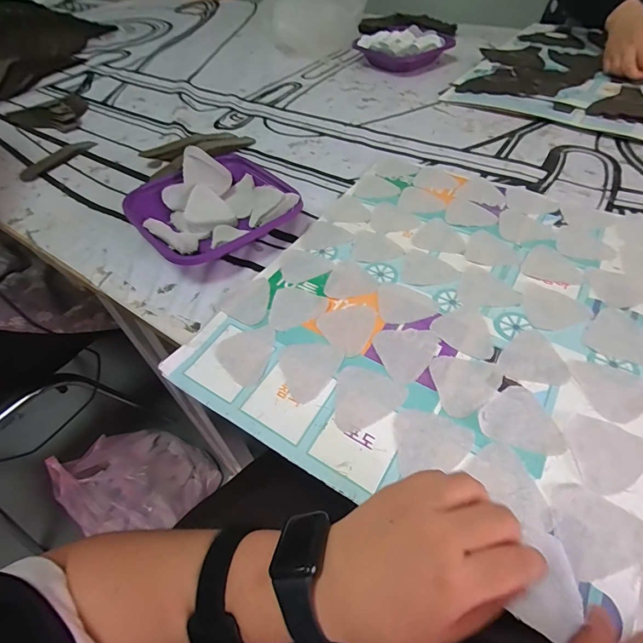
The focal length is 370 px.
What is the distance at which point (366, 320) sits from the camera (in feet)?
1.245

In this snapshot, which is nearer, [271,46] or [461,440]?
[461,440]

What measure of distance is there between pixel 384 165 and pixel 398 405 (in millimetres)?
401

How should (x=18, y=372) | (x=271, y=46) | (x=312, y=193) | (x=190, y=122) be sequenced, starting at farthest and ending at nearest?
(x=271, y=46) > (x=18, y=372) > (x=190, y=122) > (x=312, y=193)

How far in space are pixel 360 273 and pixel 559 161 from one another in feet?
1.240

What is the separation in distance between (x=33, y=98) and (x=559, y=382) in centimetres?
120.7

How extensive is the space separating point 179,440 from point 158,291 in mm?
716

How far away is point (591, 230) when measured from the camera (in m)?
0.449

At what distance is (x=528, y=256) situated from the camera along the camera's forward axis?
16.79 inches

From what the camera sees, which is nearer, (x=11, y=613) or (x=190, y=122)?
(x=11, y=613)

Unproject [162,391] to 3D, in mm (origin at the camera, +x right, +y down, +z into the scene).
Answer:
(-423, 188, 998)

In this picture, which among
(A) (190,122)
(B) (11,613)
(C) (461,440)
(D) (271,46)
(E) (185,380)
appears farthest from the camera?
(D) (271,46)

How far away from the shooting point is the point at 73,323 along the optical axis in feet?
2.417

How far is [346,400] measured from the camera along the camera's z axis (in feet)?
1.066

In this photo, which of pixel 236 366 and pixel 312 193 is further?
pixel 312 193

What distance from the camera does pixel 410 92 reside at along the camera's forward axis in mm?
738

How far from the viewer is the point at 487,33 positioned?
0.942 m

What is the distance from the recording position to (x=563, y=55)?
2.553ft

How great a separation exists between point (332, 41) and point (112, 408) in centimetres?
105.6

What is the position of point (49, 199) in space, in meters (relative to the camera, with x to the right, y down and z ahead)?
(-0.418, -0.187, 0.573)

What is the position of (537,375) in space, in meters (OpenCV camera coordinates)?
(0.191, 0.048, 0.331)

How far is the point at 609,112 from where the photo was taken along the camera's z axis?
60.8cm

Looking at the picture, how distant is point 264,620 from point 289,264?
32.8 centimetres
